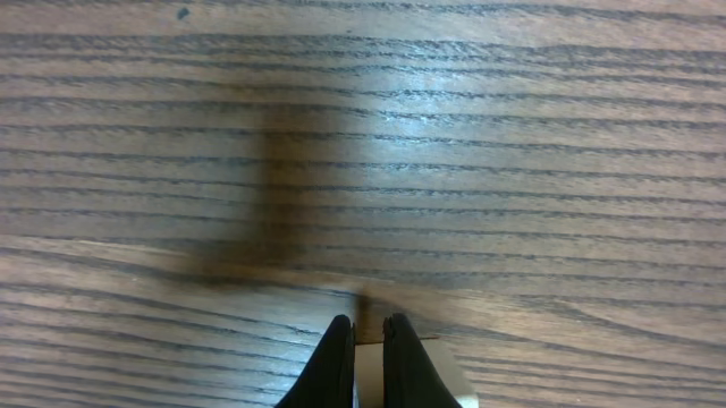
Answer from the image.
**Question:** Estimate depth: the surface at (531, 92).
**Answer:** 110 mm.

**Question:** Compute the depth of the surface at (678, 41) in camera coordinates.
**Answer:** 112 mm.

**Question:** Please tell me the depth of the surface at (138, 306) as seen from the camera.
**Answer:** 108 mm.

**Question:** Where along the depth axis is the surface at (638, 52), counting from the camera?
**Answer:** 111 mm.

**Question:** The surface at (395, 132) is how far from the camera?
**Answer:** 108 mm.

